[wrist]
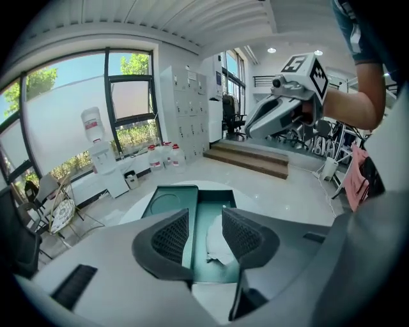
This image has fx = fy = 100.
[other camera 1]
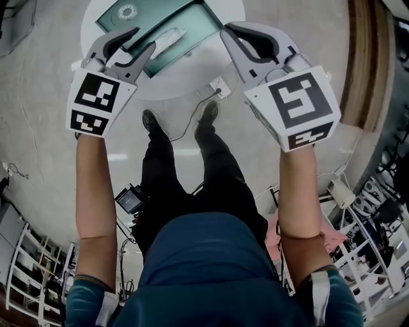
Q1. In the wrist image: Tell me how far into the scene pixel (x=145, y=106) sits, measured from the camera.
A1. 1.80 metres

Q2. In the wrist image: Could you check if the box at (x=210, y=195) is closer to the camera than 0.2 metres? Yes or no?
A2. no

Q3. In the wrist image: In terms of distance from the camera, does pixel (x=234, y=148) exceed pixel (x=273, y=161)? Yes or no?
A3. yes

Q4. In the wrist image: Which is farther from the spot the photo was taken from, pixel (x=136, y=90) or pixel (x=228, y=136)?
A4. pixel (x=228, y=136)

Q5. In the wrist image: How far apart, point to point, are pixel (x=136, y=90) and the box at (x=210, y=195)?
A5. 2.51 metres

